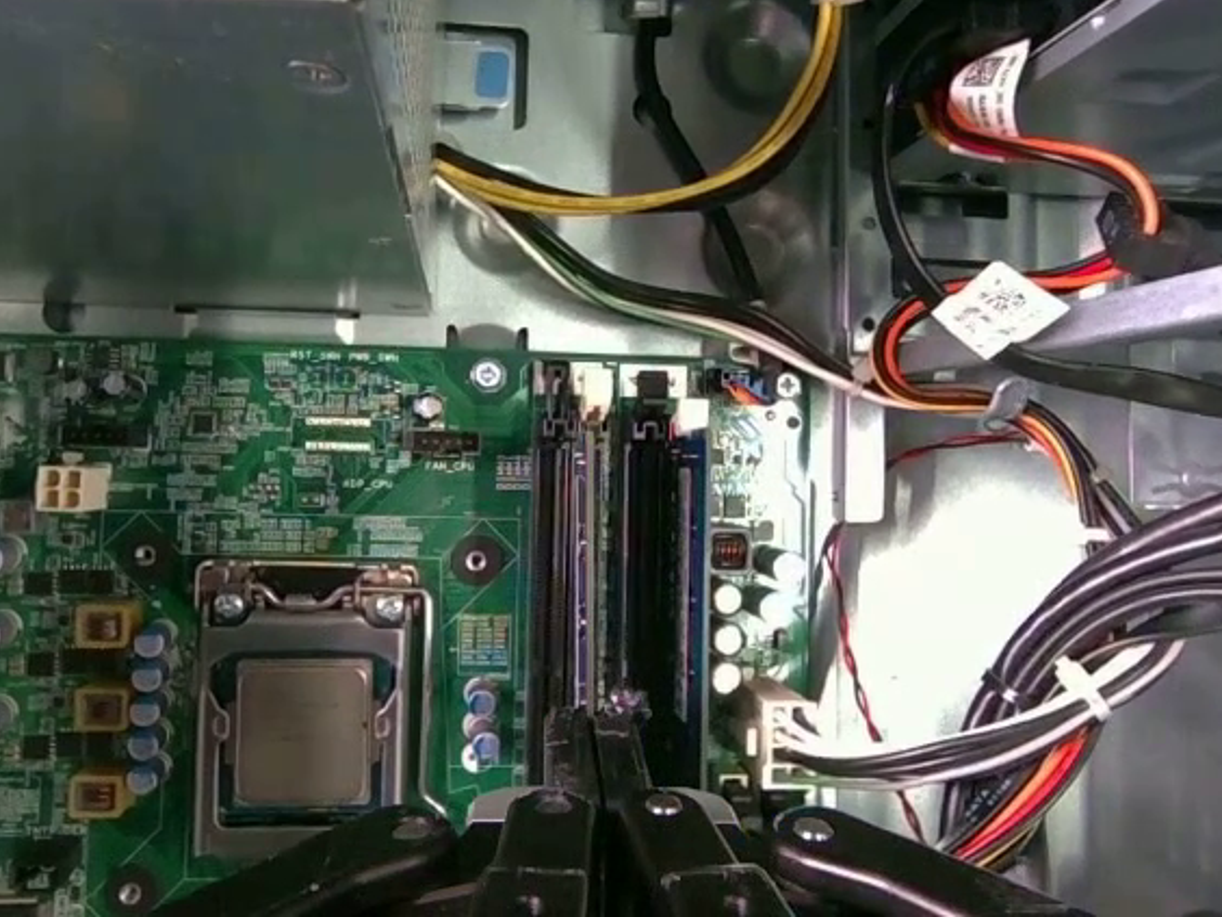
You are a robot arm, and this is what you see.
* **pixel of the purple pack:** no purple pack in this image
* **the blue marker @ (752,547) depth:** no blue marker visible
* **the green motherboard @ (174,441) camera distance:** 19.6cm
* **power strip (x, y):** not in frame
